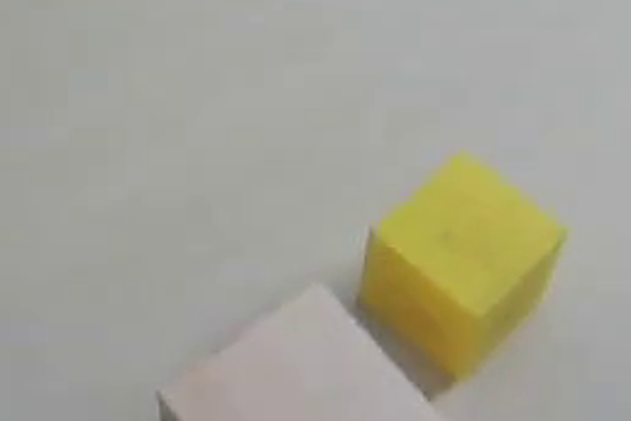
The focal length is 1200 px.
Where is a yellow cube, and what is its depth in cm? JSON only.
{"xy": [461, 258], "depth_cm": 50.3}
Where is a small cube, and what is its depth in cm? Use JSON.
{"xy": [304, 380], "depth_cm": 45.2}
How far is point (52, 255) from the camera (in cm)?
57.7
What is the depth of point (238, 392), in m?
0.449
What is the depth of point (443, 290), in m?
0.496
